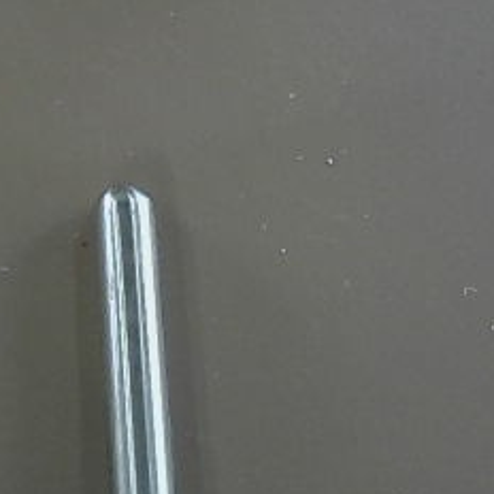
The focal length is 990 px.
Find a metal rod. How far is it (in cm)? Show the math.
Pixel: (139, 399)
Edges: (110, 399), (168, 395)
Span in pixels = √((168 − 110)² + (399 − 395)²) = 58 px
True span ≈ 2.2 cm
Depth = focal length × true span ÷ span in pixels = 990 × 2.2 ÷ 58 = 37.6 cm
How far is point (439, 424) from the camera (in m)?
0.384
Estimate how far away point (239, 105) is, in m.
0.410
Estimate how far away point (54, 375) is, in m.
0.385
